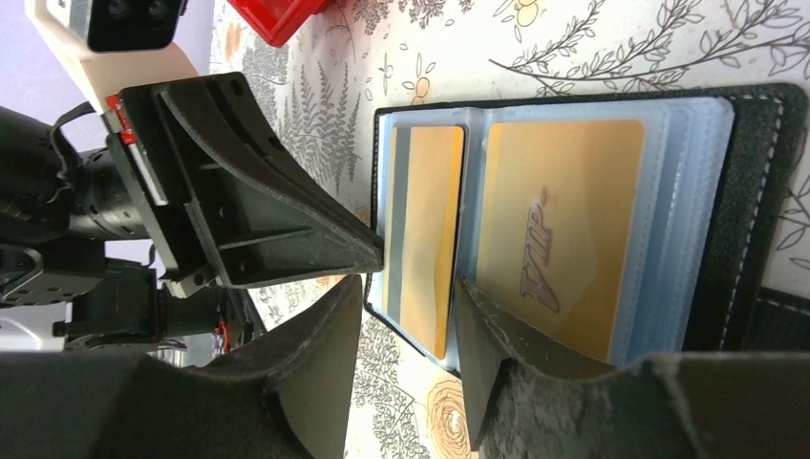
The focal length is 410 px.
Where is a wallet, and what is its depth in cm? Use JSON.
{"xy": [591, 201], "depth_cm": 10.4}
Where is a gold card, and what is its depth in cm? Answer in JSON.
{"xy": [561, 179], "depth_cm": 11.0}
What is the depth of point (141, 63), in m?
0.187
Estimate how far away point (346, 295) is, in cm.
11.9
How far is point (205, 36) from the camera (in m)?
0.603
